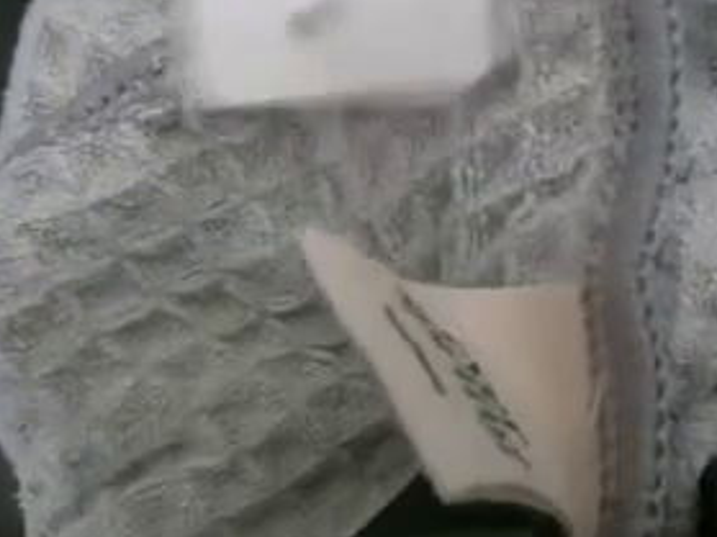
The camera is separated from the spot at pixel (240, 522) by 10 centimetres.
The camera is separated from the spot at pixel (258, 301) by 10 centimetres.
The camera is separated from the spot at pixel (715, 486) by 7 centimetres.
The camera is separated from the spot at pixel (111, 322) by 11 centimetres.
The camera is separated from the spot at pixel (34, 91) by 10 centimetres.
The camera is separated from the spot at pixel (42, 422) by 11 centimetres.
